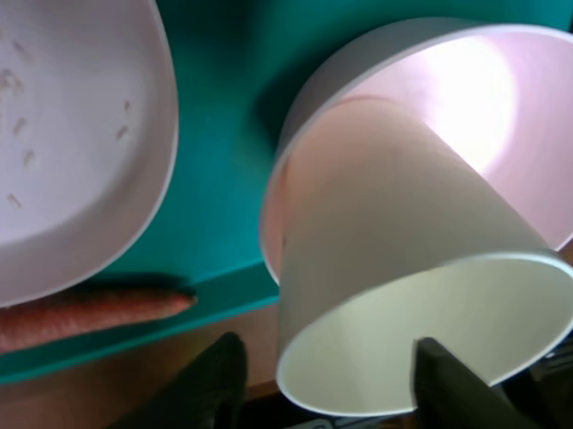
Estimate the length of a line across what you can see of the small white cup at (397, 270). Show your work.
Actual size ≈ 7.4 cm
Opposite edges: (280, 388), (486, 182)
Size in pixels = √((486 − 280)² + (388 − 182)²) = 291 px
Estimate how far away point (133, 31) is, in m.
0.11
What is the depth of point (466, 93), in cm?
14.3
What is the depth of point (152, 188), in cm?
13.2
